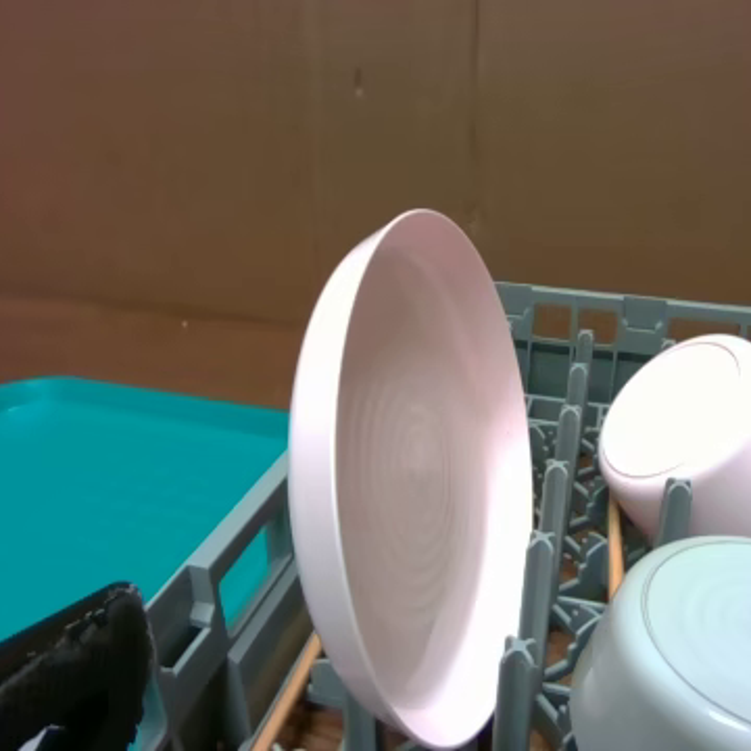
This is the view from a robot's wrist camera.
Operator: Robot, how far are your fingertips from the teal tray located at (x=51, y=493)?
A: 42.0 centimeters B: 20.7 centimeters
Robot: A
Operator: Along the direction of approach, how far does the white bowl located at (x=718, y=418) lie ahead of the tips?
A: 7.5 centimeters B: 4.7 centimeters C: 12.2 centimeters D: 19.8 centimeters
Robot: D
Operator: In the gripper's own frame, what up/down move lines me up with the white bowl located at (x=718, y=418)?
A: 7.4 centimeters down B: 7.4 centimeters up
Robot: A
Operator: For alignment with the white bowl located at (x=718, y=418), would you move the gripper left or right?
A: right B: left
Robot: A
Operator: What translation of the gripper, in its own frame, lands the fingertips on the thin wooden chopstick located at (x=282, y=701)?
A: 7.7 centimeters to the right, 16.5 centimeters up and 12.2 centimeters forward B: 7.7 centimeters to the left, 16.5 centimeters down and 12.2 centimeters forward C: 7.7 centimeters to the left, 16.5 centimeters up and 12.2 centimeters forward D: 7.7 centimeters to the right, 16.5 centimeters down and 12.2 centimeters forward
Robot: B
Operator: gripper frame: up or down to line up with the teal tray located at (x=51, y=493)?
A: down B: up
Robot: A
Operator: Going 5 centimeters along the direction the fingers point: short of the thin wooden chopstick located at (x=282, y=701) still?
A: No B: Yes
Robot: B
